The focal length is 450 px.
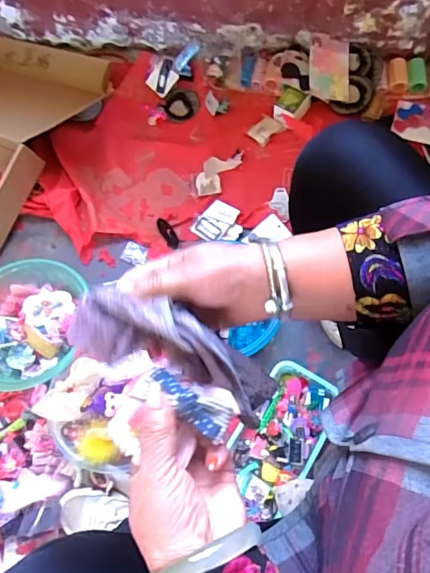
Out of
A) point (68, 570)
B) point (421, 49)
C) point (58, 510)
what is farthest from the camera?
point (421, 49)

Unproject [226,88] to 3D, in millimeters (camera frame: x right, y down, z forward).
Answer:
(42, -481, 1097)

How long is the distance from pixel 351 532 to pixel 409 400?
71 mm

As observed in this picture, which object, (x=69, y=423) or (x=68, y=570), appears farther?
(x=69, y=423)

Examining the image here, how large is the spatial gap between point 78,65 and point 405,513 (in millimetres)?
1202

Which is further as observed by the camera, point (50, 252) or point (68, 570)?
point (50, 252)

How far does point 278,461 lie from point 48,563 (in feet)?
1.377

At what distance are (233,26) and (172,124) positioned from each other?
267 mm

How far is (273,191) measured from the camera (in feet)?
3.113

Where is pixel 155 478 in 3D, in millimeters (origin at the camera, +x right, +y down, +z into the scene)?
(-33, 119, 283)

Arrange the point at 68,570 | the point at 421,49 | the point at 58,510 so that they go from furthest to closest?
the point at 421,49, the point at 58,510, the point at 68,570

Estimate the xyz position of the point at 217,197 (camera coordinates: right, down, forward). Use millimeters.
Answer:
(18, -189, 963)

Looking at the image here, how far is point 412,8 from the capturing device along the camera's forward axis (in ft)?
2.942

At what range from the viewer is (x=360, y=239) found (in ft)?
1.070

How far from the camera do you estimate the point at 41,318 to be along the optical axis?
876 millimetres

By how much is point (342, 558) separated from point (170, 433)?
129 millimetres

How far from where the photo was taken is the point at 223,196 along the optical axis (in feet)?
3.153

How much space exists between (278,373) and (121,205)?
50.3 cm

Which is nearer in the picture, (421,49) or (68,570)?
(68,570)

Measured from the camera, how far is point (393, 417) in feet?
0.744

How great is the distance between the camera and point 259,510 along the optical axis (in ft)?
2.268

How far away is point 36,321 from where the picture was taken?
2.862 feet

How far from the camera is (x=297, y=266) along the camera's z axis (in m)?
0.331
